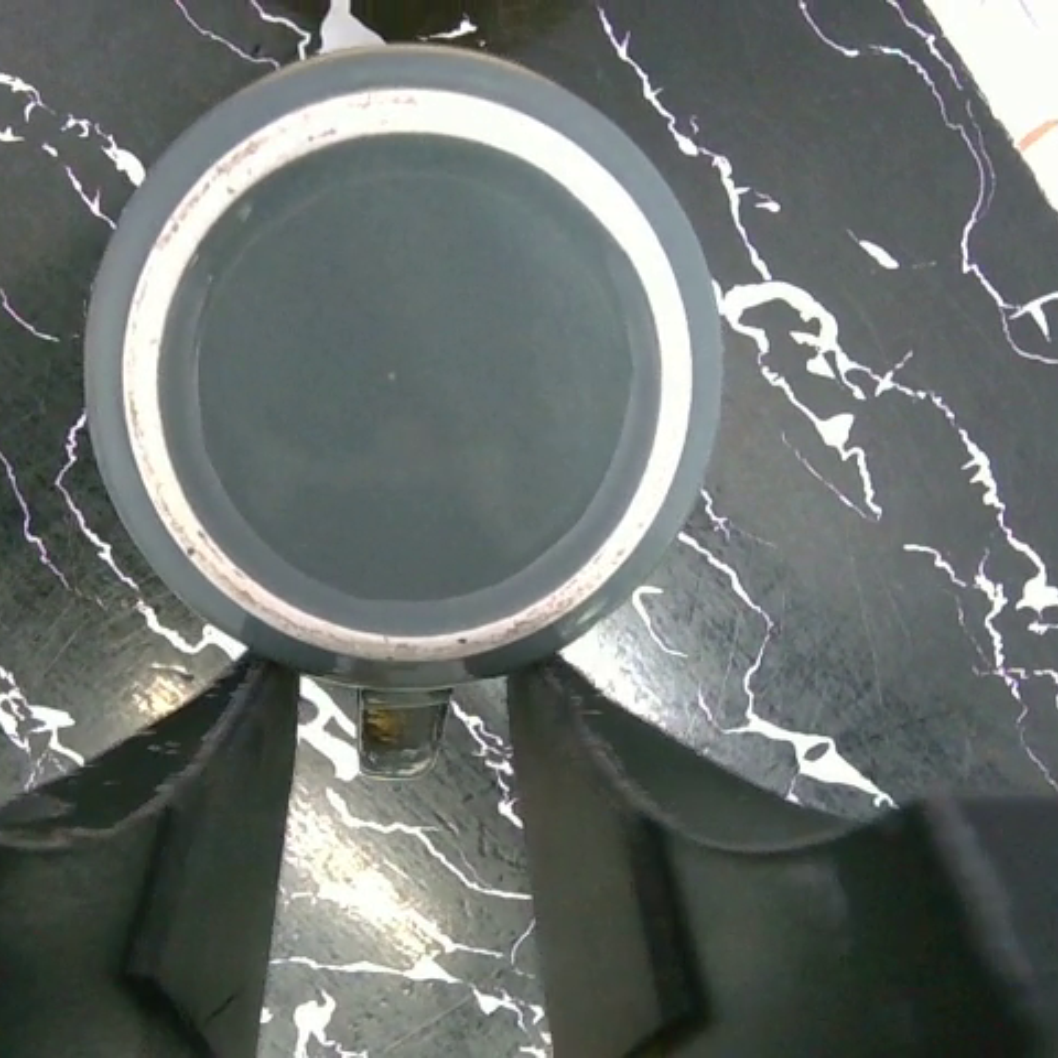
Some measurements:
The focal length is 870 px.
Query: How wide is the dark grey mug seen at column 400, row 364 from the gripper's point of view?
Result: About 8.2 cm
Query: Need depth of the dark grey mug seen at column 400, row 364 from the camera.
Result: About 10.8 cm
